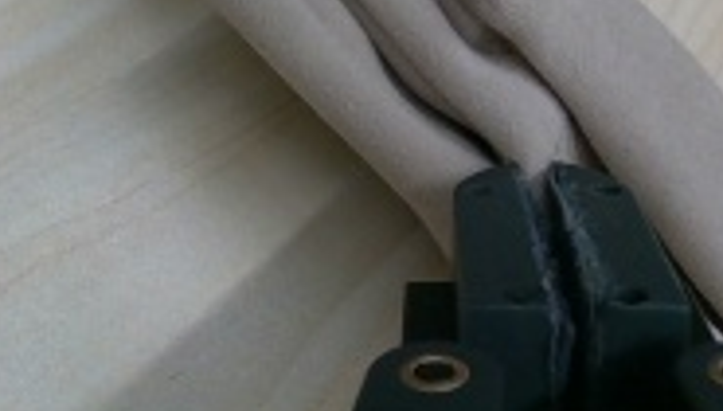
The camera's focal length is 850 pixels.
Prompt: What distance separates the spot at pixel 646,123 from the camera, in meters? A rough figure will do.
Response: 0.12 meters

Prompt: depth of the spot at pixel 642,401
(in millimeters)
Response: 76 millimeters

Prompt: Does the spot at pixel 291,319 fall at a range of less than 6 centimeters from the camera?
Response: No

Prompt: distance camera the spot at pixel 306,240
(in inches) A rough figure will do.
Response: 5 inches

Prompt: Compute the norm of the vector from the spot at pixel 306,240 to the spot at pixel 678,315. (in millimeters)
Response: 69 millimeters

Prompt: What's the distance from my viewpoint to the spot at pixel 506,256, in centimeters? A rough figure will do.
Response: 9 centimeters

